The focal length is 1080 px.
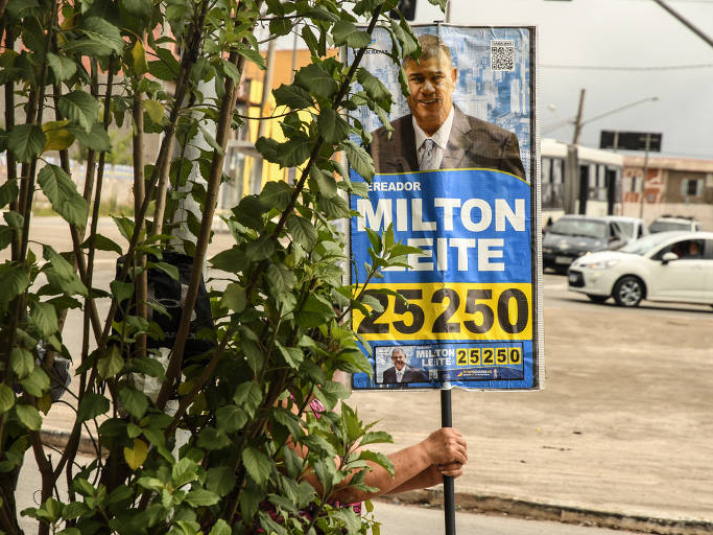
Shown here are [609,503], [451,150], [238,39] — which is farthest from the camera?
[609,503]

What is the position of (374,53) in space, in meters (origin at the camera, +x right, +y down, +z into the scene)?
(0.06, -0.70, 3.54)

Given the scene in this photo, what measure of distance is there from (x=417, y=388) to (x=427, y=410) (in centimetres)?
563

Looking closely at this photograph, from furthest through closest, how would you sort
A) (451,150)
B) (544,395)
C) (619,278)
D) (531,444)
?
(619,278)
(544,395)
(531,444)
(451,150)

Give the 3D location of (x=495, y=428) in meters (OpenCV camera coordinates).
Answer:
(1.10, 1.28, 8.54)

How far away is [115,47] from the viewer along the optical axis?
5.66ft

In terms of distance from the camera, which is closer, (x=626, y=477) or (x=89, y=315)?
(x=89, y=315)

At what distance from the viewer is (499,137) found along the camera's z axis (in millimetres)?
3625

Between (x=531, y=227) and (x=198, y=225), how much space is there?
1.53 metres

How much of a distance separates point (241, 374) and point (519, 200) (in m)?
1.68

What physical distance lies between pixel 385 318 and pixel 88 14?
192 cm

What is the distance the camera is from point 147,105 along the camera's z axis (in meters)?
2.12

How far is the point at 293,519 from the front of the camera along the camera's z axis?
7.81 feet

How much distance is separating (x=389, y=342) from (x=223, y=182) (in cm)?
117

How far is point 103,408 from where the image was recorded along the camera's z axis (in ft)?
6.93

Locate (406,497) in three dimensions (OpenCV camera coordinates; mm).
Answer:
(281, 1291, 6035)

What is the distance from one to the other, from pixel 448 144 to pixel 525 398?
6.93 meters

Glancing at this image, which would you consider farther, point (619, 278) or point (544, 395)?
point (619, 278)

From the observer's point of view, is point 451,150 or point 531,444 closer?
point 451,150

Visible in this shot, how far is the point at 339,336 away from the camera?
2.28 metres

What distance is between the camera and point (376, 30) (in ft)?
11.6

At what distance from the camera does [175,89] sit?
2.06m

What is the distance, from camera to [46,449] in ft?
22.3
